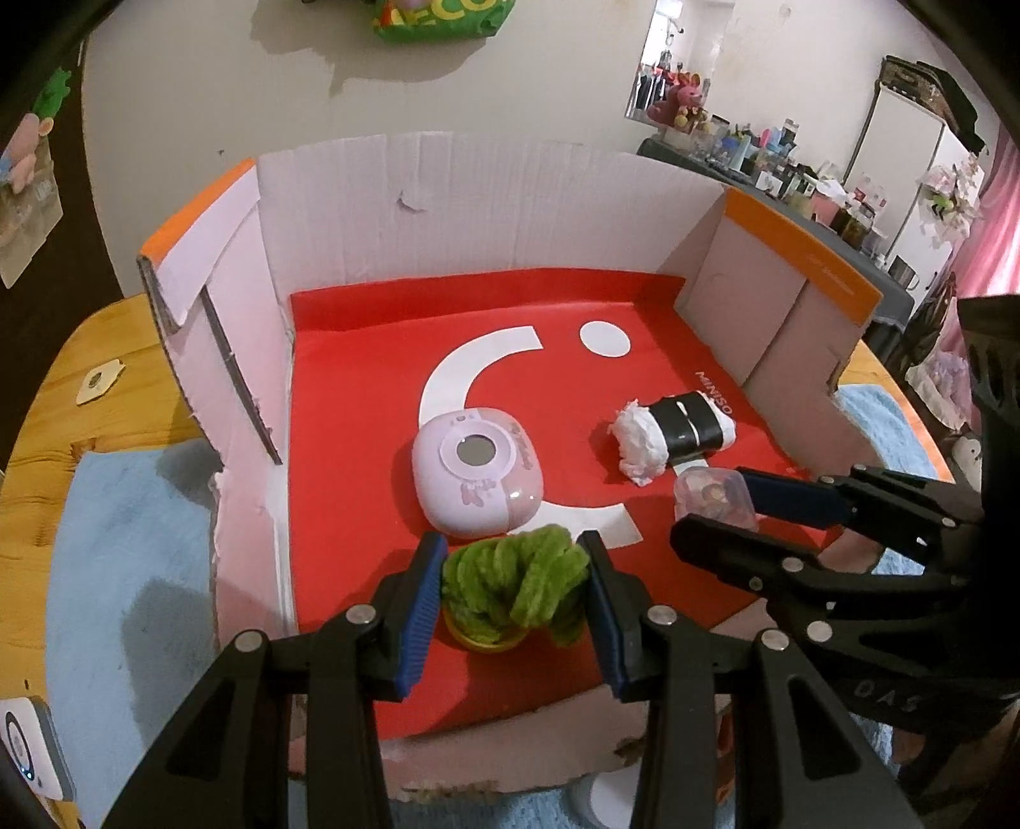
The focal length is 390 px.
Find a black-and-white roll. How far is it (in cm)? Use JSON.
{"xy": [674, 430], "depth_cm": 16.0}
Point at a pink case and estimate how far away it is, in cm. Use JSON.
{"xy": [472, 458], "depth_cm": 13.2}
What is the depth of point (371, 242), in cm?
16.8
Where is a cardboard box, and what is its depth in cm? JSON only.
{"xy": [377, 208], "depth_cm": 15.5}
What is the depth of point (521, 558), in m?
0.101
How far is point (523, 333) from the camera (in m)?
0.217
